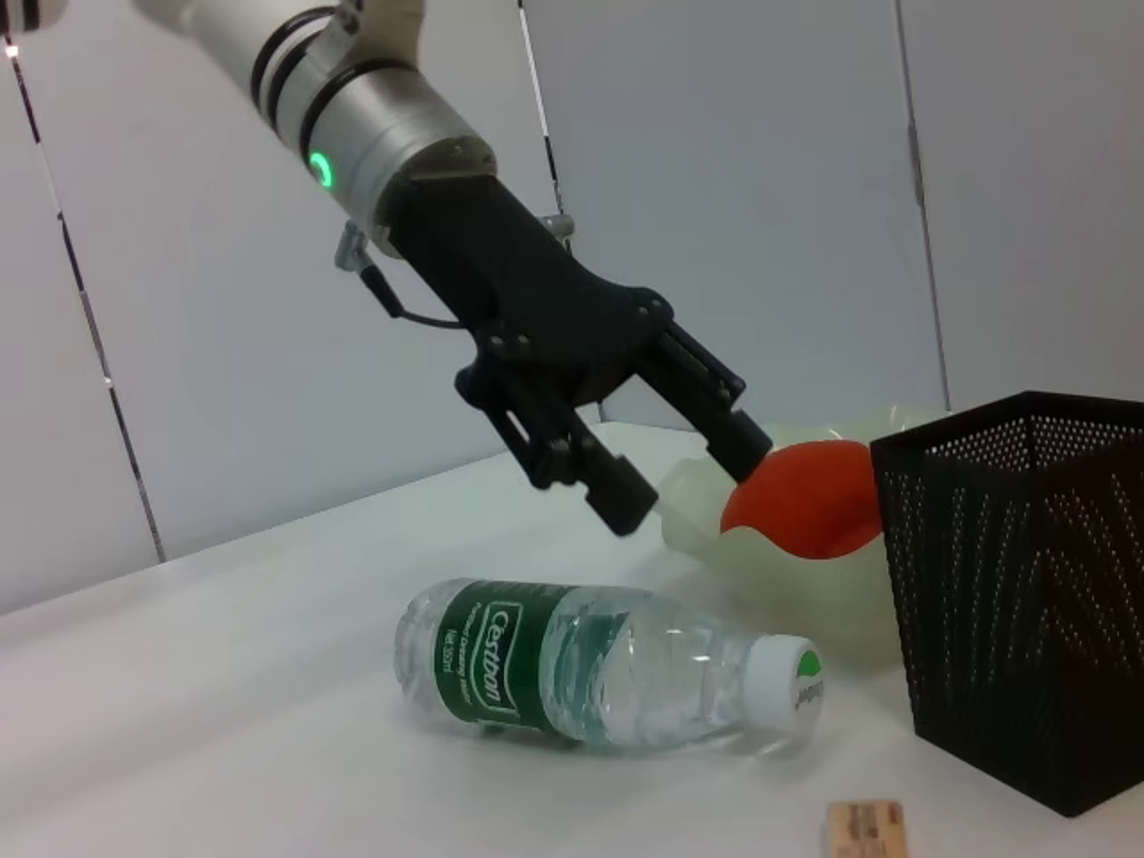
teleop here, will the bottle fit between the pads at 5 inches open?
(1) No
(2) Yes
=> (2) Yes
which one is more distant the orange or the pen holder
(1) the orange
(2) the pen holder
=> (1) the orange
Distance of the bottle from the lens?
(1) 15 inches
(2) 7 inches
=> (1) 15 inches
